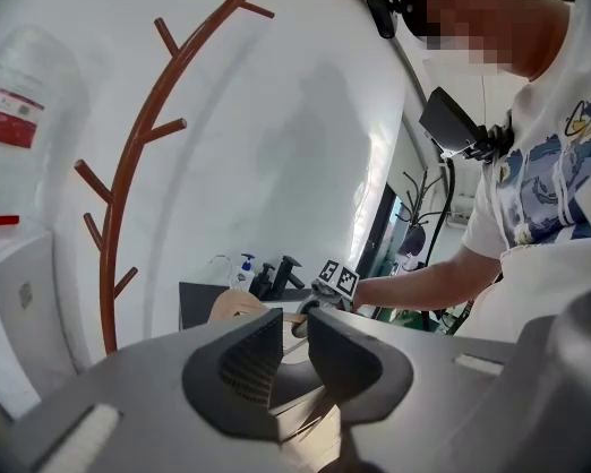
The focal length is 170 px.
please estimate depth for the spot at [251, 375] I'd say 77 millimeters.
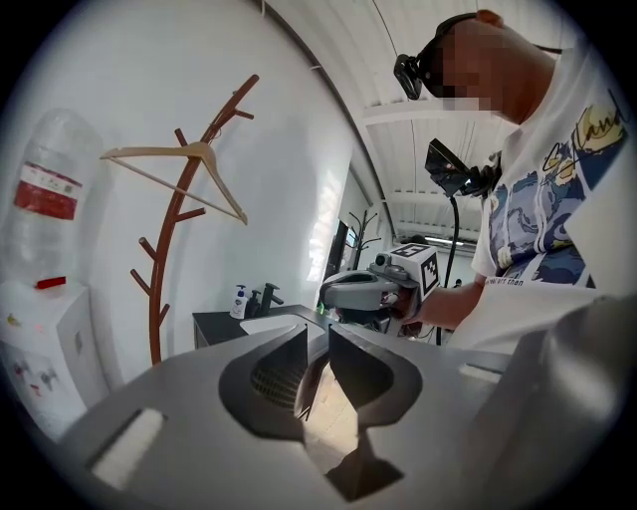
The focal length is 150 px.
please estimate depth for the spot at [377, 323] I'd say 216 millimeters.
